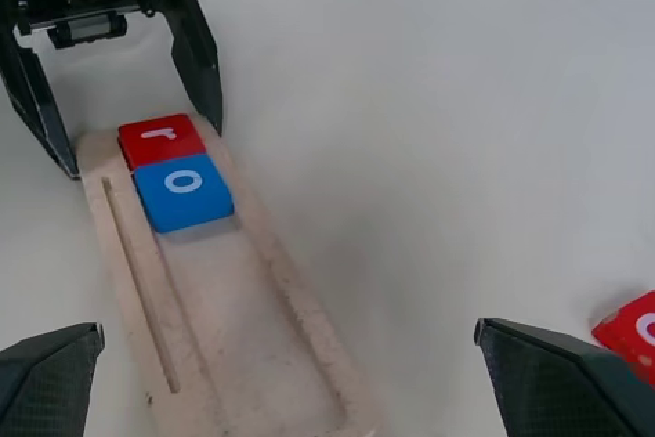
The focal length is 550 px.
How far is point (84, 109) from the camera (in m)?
0.27
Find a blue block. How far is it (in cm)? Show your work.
Pixel: (183, 191)
Endpoints: (143, 203), (223, 181)
Size in pixels = √((223 − 143)² + (203 − 181)²) = 83 px
Physical size ≈ 3.4 cm
Depth = focal length × physical size / size in pixels = 550 × 3.4 / 83 = 22.5 cm
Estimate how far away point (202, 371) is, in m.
0.18
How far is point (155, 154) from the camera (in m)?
0.24
